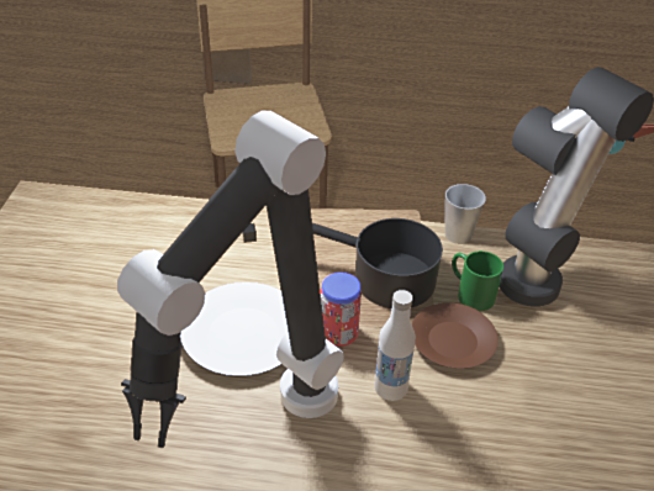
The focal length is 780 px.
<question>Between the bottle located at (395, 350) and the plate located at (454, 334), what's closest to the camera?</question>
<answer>the bottle</answer>
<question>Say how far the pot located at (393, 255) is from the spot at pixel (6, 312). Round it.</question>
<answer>That's roughly 0.8 metres.</answer>
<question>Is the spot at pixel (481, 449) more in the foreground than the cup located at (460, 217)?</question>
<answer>yes</answer>
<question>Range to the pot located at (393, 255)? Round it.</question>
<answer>Looks like 1.7 metres.</answer>
